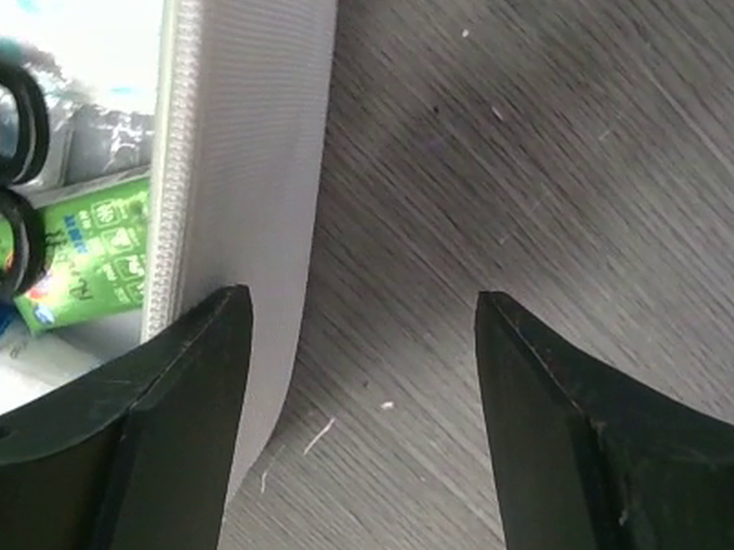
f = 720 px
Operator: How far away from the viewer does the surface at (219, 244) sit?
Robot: 13.7 centimeters
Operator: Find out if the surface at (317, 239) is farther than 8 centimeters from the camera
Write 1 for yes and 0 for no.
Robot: 1
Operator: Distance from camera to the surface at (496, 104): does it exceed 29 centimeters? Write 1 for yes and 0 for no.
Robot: 0
